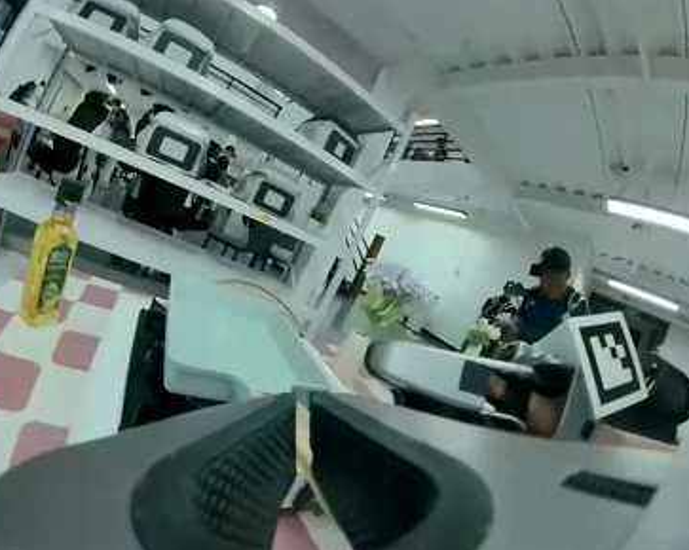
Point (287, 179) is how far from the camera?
1.52 m

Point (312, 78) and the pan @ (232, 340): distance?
1.62 m

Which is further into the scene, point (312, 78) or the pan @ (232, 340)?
Point (312, 78)

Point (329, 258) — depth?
2.12 m

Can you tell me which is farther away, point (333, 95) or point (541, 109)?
Point (541, 109)

